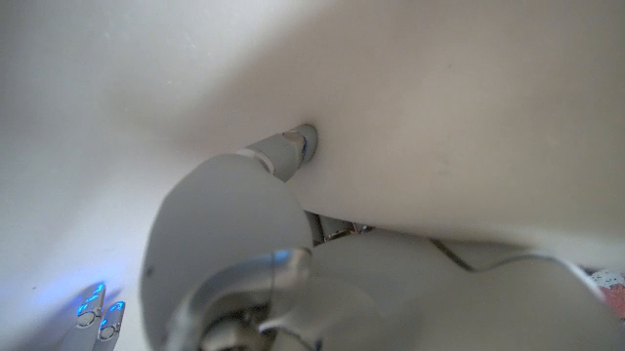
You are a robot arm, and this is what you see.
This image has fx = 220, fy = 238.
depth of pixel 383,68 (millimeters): 108
